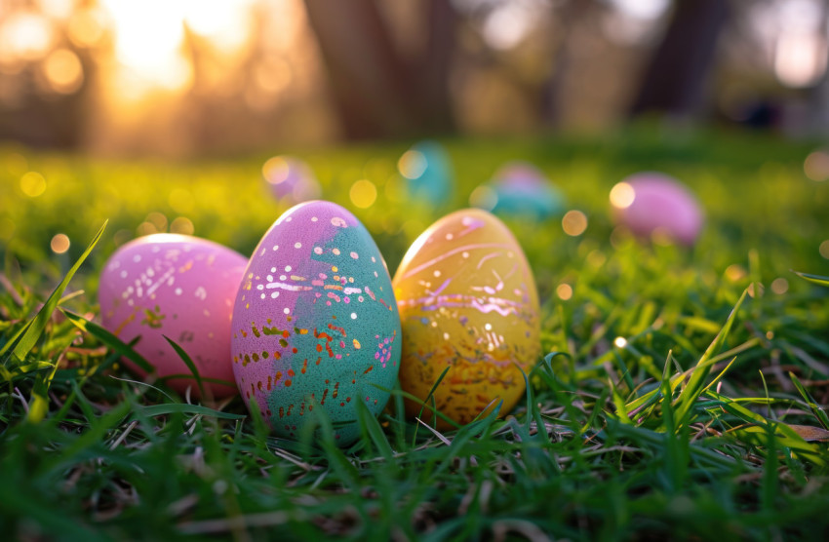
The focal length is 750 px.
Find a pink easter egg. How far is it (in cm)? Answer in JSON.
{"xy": [175, 305], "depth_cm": 20.5}
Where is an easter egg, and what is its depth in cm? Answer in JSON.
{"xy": [315, 322], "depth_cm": 17.9}
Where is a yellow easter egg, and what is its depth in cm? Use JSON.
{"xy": [466, 316], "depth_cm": 19.7}
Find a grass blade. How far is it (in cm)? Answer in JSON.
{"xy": [51, 304], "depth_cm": 18.0}
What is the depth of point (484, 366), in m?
0.195
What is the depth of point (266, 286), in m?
0.183
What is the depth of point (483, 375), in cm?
19.5
